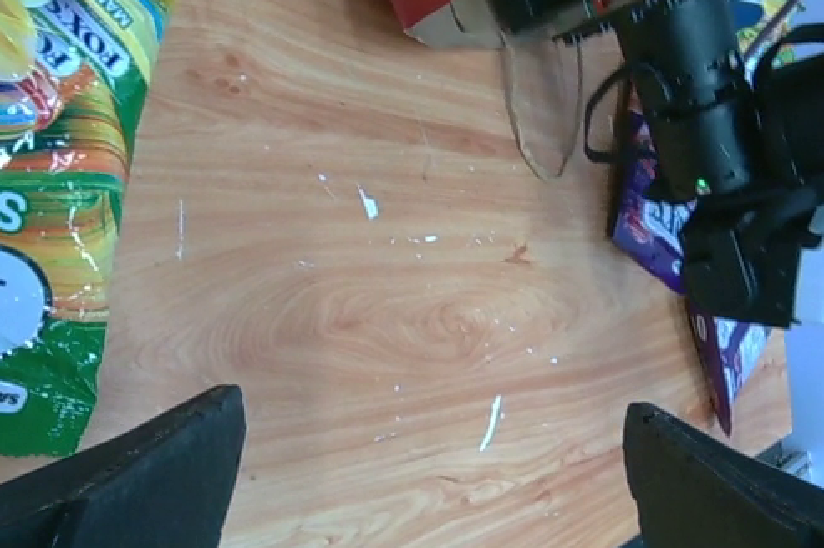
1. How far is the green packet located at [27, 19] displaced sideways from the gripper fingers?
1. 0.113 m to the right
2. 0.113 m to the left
2. 0.113 m to the left
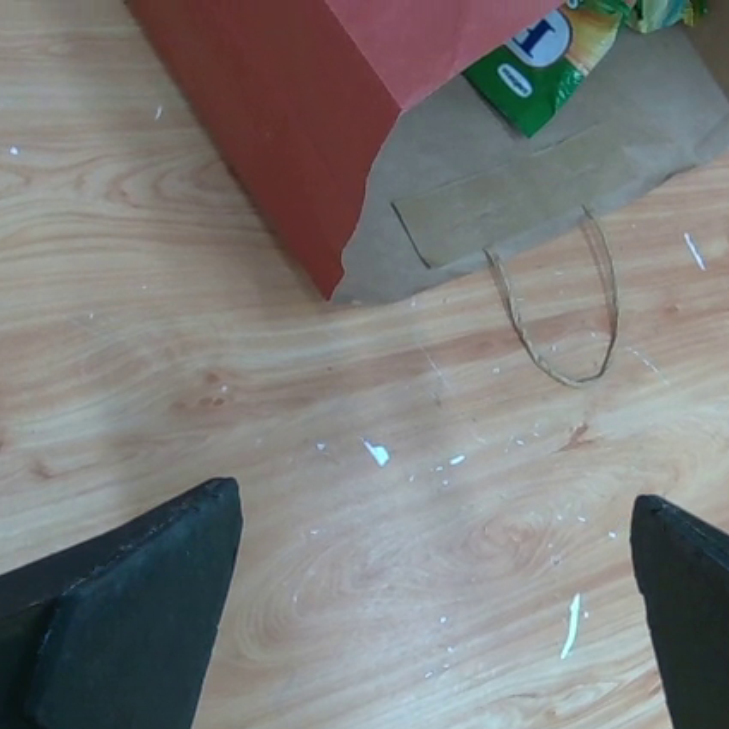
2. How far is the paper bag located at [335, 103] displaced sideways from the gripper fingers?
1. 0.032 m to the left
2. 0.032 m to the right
1. 0.032 m to the left
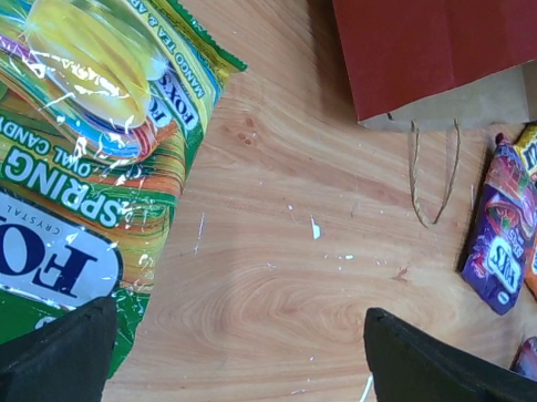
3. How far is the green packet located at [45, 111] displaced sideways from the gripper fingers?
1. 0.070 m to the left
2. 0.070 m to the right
1. 0.070 m to the left
